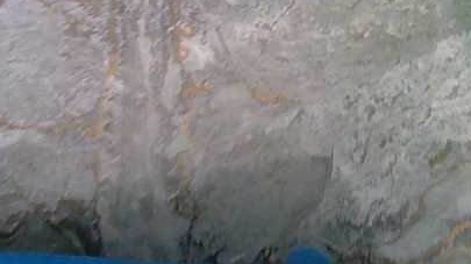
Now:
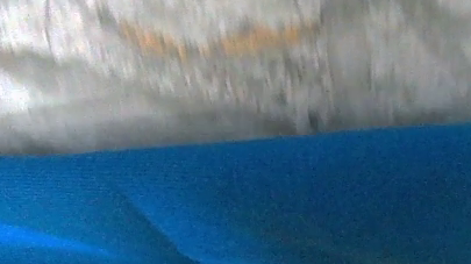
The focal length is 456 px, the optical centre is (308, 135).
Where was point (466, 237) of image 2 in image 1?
out of view
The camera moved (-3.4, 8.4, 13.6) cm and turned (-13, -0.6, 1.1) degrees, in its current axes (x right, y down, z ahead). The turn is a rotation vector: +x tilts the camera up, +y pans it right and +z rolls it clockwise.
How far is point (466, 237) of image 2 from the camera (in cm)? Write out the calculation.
In image 1: out of view, so can't triangulate
Depth by eye ~ 7.8 cm
